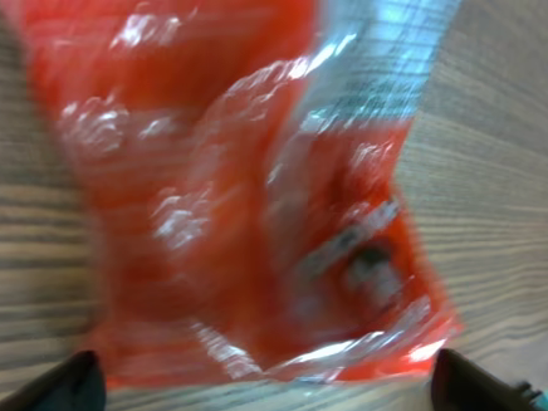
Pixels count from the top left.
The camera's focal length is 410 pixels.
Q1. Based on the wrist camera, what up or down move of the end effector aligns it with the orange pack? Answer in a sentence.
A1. In the wrist camera image, the vertical offset of the orange pack from the gripper's pointing line is 5.3 cm up.

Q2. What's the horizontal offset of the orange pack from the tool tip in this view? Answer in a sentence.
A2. Centering the tool tip on the orange pack calls for a sideways translation of 1.0 cm left.

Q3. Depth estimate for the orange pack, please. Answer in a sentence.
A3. The distance from the camera to the orange pack is 11.5 cm.

